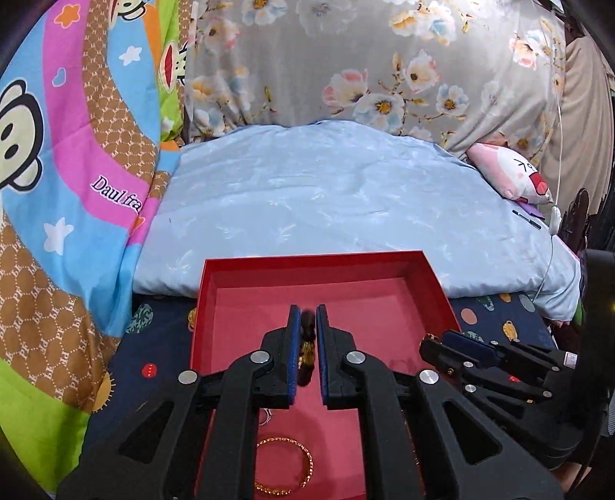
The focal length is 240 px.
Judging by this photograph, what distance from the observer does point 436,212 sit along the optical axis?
459mm

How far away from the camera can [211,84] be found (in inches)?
28.02

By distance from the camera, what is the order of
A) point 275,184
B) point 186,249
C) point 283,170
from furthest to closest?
point 283,170
point 275,184
point 186,249

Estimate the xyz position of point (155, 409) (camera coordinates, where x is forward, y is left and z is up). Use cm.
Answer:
(4.3, 4.1, -4.3)

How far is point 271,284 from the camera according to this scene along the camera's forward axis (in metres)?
0.258

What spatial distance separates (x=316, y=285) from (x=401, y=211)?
0.264m

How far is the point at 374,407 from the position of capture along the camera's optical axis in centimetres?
4.9

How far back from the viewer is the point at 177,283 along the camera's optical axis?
10.03 inches

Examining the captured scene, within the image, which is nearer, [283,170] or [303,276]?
[303,276]

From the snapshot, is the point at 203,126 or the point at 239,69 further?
the point at 203,126

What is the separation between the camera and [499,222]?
0.482 metres

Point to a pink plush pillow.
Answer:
(506, 172)

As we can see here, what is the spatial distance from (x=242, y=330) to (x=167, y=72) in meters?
0.795

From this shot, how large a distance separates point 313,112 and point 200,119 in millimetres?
471

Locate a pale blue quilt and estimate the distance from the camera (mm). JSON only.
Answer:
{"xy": [346, 199], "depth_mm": 448}

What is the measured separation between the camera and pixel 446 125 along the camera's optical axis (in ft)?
2.688

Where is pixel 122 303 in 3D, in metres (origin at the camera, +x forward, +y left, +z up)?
(0.231, 0.240, -0.069)

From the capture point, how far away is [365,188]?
0.501m

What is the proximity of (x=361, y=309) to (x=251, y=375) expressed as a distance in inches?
8.07
